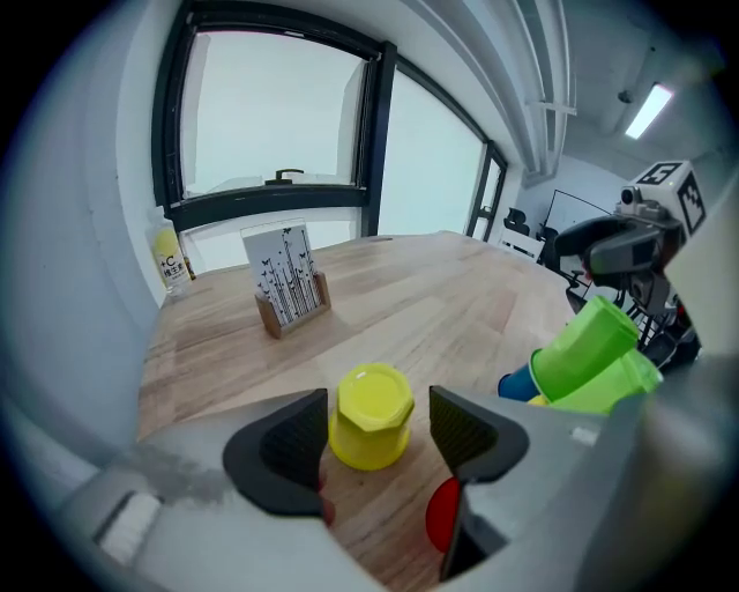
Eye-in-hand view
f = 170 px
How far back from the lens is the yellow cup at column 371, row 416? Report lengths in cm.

In this image, the depth of the yellow cup at column 371, row 416 is roughly 9.8 cm.

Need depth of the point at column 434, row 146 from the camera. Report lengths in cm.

The z-distance from the camera to the point at column 434, row 146 is 97.8 cm.

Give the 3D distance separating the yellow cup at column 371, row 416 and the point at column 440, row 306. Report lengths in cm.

Straight-line distance, the yellow cup at column 371, row 416 to the point at column 440, row 306: 26.0 cm.

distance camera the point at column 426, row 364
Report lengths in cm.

Along the camera's viewing axis, the point at column 426, row 364 is 20.8 cm out.

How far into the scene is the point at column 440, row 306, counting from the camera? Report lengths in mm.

The distance between the lens and the point at column 440, row 306 is 316 mm.

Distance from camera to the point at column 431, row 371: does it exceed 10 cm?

Yes

